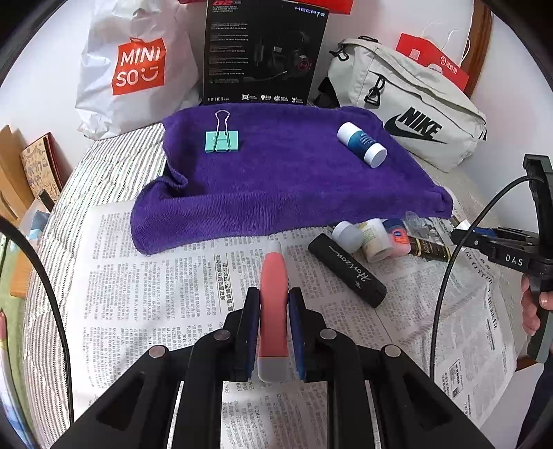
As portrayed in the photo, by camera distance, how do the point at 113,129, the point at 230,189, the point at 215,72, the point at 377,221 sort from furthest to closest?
1. the point at 215,72
2. the point at 113,129
3. the point at 230,189
4. the point at 377,221

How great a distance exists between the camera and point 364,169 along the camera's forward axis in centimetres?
26.4

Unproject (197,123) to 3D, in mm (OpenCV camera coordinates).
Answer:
(-108, -167, 257)

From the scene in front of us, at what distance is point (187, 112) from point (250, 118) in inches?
3.73

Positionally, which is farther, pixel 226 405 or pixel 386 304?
pixel 386 304

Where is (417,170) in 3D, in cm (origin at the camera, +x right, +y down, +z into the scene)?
(21.2, -10.3, 24.8)

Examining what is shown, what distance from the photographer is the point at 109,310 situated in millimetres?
127

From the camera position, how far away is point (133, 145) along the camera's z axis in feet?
0.831

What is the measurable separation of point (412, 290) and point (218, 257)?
7.30 inches

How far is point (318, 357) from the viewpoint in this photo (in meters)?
0.066

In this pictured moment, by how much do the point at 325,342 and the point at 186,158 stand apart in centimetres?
22.5

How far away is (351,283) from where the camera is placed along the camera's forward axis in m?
0.163

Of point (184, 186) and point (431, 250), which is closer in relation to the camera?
point (184, 186)

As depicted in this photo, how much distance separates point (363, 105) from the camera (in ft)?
1.031

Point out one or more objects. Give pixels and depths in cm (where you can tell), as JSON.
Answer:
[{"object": "purple towel", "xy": [283, 173], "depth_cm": 23.4}, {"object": "Miniso bag", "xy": [134, 69]}, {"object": "small white bottle", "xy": [375, 240], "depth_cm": 17.1}, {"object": "newspaper", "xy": [156, 276], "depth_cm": 15.2}, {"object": "green binder clip", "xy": [221, 139], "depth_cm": 23.9}, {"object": "black Horizon case", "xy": [347, 269], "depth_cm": 16.7}]

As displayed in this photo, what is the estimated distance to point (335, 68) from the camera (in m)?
0.327

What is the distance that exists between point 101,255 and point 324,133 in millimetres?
345

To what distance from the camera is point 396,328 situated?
14.8 cm
